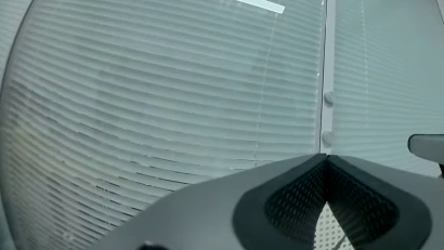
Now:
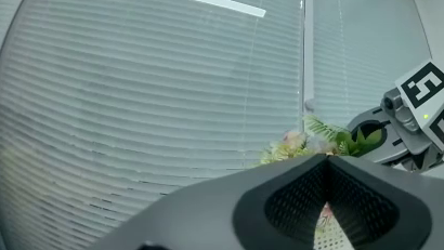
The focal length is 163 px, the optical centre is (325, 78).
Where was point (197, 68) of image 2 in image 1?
[215, 59]
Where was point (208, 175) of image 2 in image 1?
[220, 168]
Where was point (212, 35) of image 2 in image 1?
[232, 26]
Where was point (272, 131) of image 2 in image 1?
[288, 123]
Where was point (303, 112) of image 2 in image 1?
[322, 105]
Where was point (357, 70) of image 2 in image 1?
[378, 69]
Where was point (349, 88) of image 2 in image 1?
[369, 86]
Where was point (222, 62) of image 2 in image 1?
[241, 54]
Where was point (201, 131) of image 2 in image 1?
[216, 123]
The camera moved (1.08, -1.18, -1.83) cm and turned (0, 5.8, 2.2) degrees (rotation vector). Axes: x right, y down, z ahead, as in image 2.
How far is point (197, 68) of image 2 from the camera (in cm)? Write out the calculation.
In image 1: (215, 59)
Lens distortion: too large to triangulate
Depth by eye ≈ 34.9 cm
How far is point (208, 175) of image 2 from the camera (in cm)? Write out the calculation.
In image 1: (220, 168)
Lens distortion: too large to triangulate
Depth by eye ≈ 29.9 cm
